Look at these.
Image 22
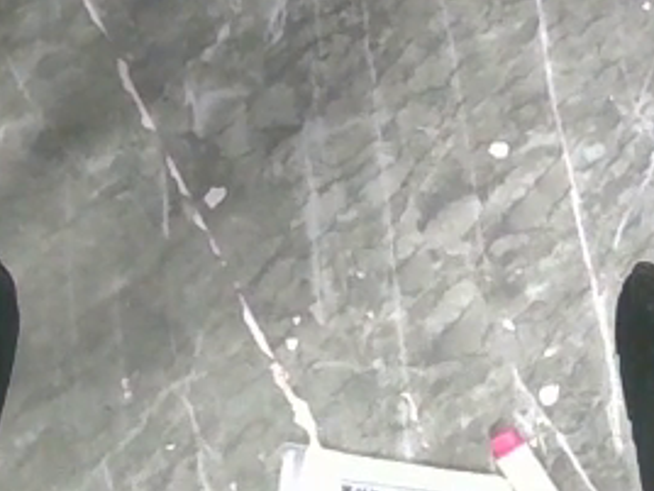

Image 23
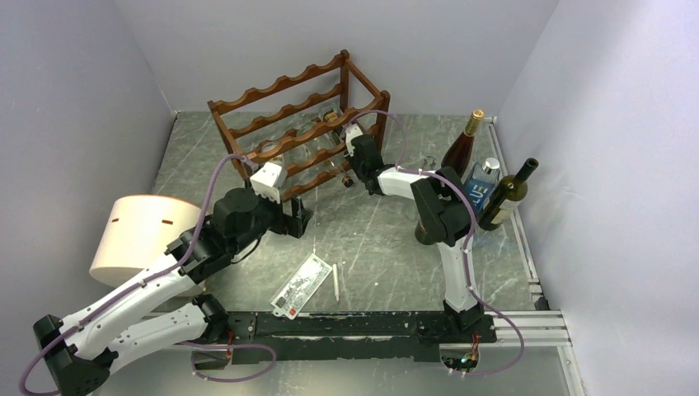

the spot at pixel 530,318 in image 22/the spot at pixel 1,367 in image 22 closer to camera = The spot at pixel 1,367 in image 22.
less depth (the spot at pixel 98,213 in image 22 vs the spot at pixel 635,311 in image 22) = The spot at pixel 635,311 in image 22.
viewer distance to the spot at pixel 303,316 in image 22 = 38.2 cm.
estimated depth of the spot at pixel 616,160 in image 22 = 41.8 cm.
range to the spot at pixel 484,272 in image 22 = 39.7 cm.
